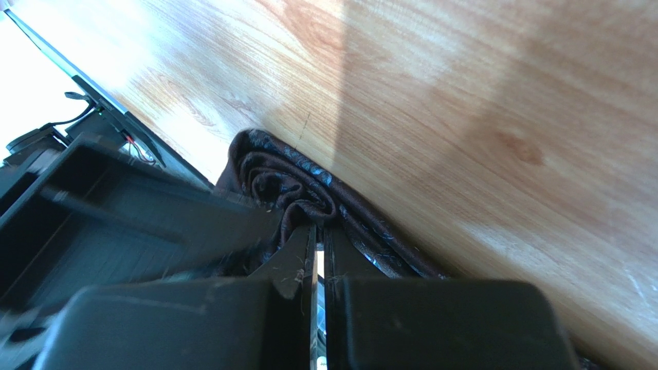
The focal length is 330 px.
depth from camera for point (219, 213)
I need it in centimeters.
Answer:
It's about 12.4 cm away.
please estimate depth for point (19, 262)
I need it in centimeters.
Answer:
The depth is 10.7 cm.
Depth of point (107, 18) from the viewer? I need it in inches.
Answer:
7.3 in from the camera.
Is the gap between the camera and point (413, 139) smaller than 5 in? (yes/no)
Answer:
Yes.
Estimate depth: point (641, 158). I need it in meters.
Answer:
Point (641, 158) sits about 0.048 m away.
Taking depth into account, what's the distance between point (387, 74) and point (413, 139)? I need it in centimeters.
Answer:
Just about 1.8 cm.
